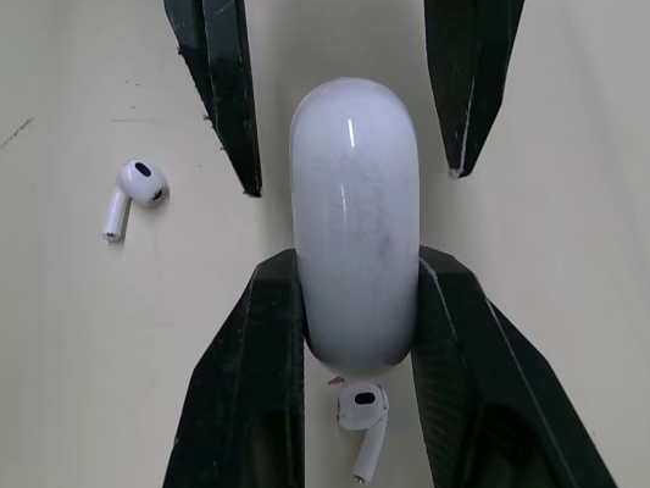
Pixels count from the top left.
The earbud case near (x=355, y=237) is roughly 2.1 cm across.
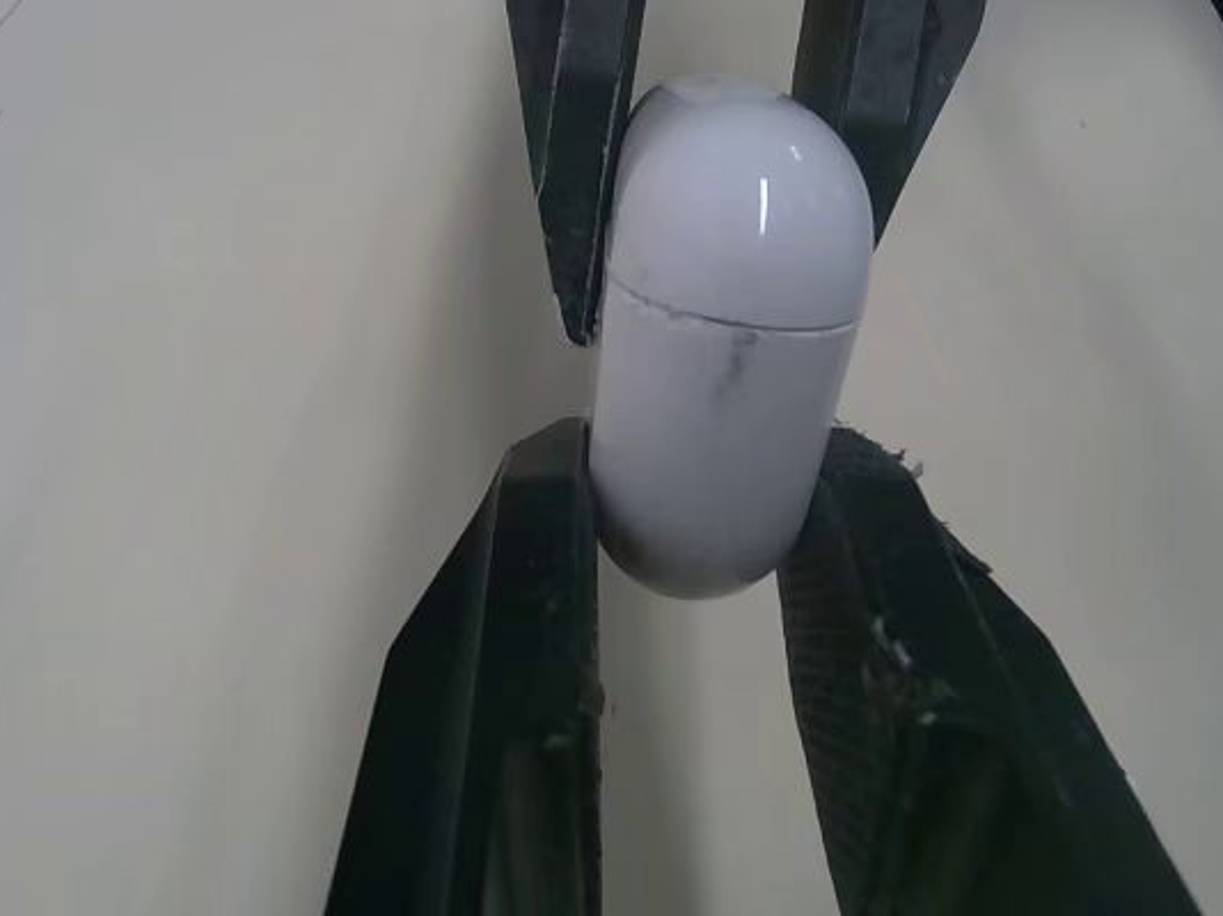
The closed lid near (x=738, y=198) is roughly 2.0 cm across.
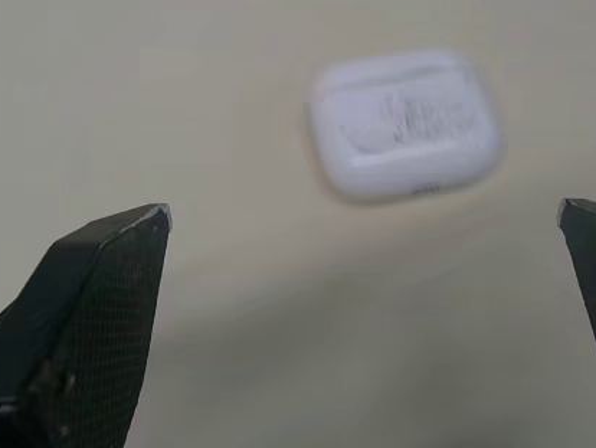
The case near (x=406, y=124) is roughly 5.4 cm across.
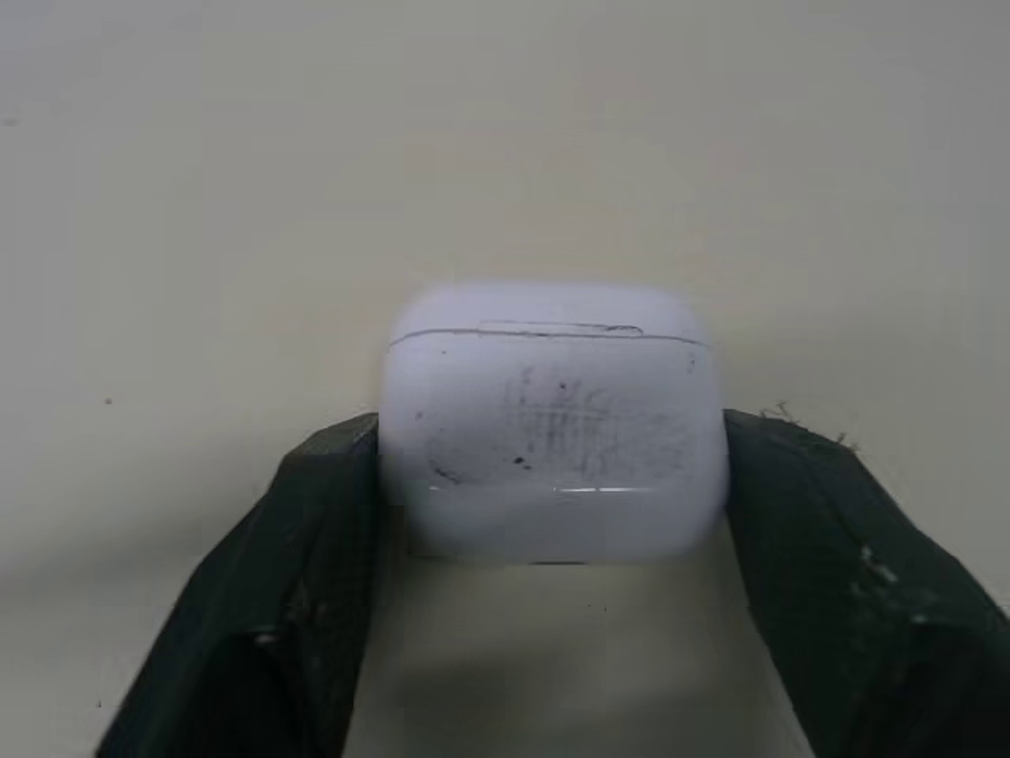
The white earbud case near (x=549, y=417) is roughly 5.0 cm across.
